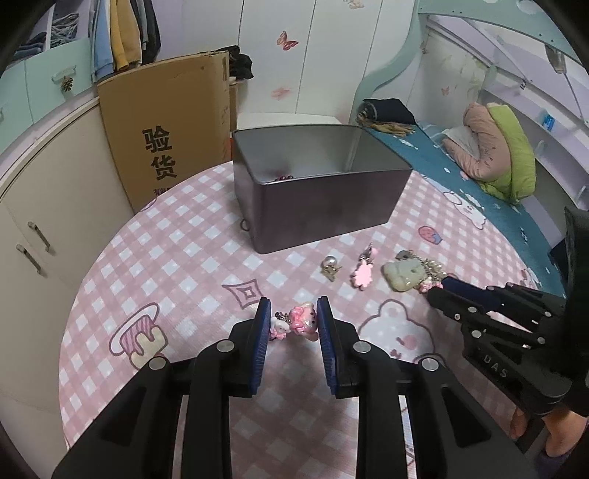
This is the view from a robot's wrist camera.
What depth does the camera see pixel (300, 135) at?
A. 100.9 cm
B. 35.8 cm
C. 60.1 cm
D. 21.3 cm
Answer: D.
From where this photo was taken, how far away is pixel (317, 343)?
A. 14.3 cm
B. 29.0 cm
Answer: A.
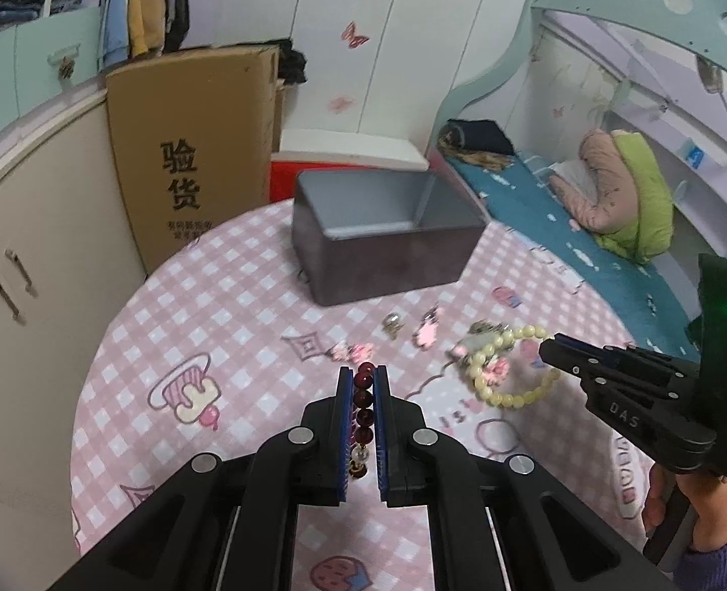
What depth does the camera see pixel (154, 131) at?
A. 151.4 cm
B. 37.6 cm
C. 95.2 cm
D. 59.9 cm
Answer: D.
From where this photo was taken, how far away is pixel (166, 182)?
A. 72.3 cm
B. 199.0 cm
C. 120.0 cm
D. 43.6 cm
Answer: A.
